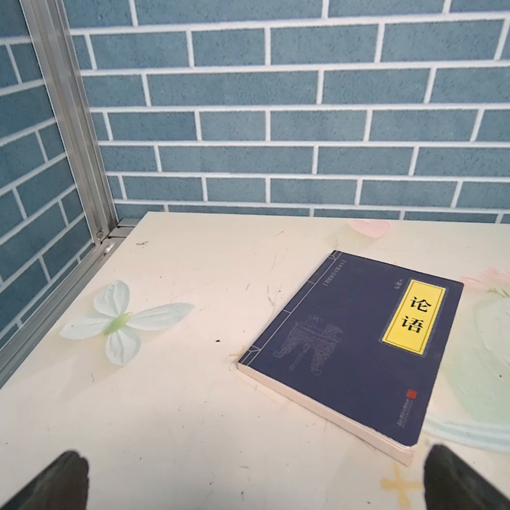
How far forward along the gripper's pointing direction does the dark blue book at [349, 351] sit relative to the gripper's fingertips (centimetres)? 14.4 centimetres
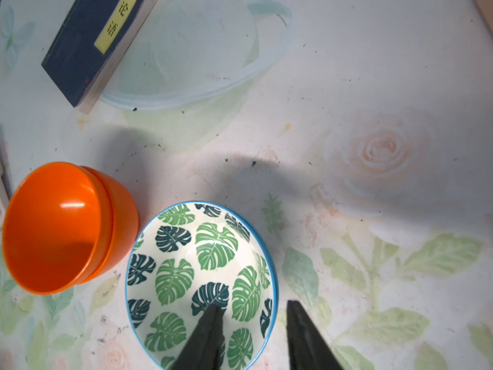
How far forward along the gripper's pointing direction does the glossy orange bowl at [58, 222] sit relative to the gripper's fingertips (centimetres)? 12.7 centimetres
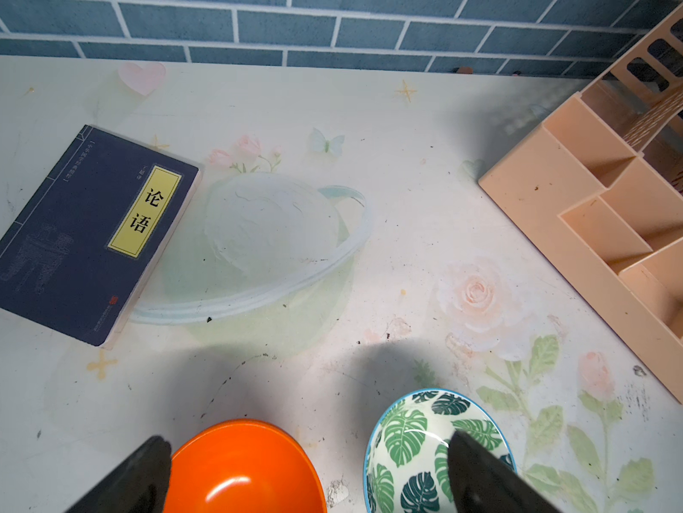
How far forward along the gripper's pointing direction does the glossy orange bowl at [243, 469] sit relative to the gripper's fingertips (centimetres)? 7.2 centimetres
